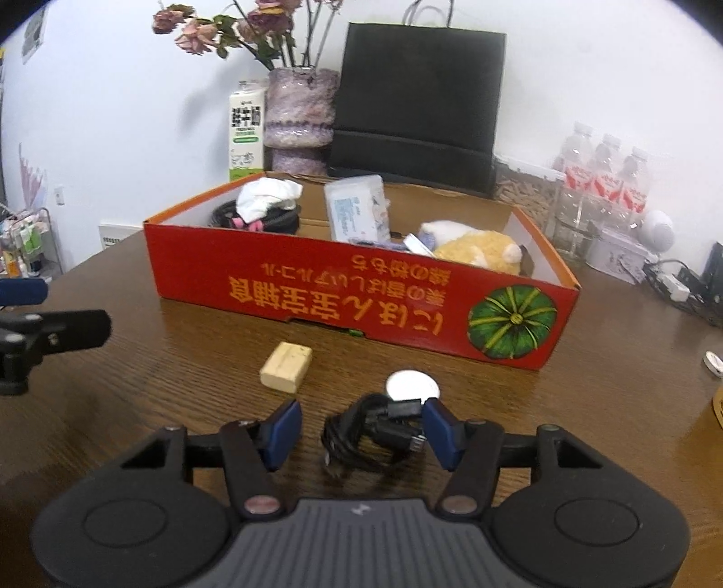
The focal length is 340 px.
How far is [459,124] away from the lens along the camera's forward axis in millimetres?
413

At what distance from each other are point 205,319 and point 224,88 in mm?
660

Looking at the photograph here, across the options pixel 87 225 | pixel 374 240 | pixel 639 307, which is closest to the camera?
pixel 374 240

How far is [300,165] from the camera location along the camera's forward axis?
52.9cm

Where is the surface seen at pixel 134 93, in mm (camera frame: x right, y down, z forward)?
(-660, -676, 622)

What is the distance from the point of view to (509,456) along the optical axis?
3.42 inches

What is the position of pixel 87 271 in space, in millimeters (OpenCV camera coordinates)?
(-335, -68, 305)

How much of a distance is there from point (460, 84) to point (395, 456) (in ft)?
1.598

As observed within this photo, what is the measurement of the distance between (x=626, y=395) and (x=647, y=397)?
1.10 inches

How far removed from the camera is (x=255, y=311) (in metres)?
0.245

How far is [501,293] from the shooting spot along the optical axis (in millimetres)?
192

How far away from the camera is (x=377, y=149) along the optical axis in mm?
474

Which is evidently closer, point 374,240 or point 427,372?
point 427,372

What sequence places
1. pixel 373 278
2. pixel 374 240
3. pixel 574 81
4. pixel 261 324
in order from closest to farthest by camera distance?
pixel 373 278, pixel 261 324, pixel 374 240, pixel 574 81

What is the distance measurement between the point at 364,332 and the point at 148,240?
0.626 ft

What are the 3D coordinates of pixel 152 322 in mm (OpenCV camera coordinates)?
(-170, -4, 234)

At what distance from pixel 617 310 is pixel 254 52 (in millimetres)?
671

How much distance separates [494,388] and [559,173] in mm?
410

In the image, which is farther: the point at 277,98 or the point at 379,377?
the point at 277,98

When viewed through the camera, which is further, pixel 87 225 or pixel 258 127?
pixel 87 225

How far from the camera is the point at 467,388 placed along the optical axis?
0.206m

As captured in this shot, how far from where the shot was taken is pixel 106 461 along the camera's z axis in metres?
0.131

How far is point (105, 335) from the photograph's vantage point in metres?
0.131
